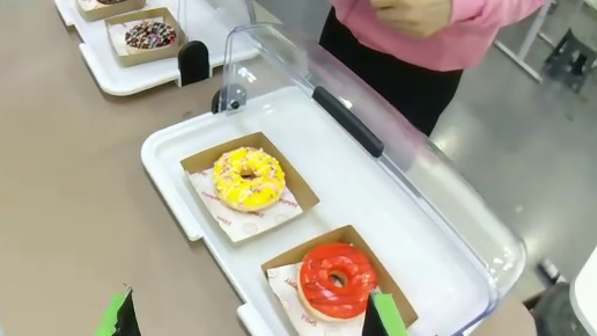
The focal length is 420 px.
Depth estimate for the yellow donut located at (248, 177), please.
a: 0.560 m
b: 0.270 m
c: 1.161 m
d: 0.130 m
a

Depth estimate for the red donut located at (338, 279), please.
a: 0.466 m
b: 0.781 m
a

The yellow donut located at (248, 177) width?
a: 0.091 m
b: 0.195 m
c: 0.421 m
d: 0.042 m
a

